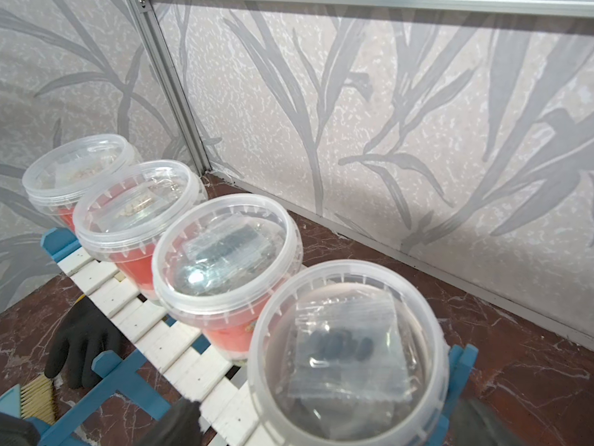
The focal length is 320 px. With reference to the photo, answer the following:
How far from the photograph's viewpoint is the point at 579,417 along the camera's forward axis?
35.1cm

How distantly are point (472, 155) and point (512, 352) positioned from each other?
0.863ft

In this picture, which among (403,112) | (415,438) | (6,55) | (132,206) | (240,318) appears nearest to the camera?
(415,438)

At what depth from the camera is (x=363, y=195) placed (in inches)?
23.29

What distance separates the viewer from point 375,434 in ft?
0.306

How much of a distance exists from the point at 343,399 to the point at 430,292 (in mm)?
458

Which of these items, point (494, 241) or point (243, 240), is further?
point (494, 241)

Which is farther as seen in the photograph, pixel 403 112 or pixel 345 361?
pixel 403 112

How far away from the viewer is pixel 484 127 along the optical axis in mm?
387

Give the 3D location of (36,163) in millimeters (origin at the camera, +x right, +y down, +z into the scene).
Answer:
(-177, -37, 237)

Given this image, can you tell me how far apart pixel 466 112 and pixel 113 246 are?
407 mm

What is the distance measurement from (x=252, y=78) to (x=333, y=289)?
22.43 inches

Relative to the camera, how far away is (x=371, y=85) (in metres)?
0.461

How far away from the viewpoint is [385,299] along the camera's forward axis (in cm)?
11.6

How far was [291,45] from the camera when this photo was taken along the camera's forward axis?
20.38 inches

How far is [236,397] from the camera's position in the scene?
0.557ft

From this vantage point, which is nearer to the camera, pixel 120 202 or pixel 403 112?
pixel 120 202

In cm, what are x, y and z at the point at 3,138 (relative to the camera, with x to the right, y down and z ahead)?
(-51.4, -13.9, 61.8)

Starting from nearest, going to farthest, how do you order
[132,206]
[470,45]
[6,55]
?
1. [132,206]
2. [470,45]
3. [6,55]

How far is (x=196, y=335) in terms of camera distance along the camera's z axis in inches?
7.90

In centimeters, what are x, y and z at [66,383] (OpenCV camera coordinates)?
(-34.2, 22.5, 50.7)

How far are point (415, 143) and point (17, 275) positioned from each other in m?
0.799

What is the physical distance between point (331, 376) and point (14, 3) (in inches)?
30.10
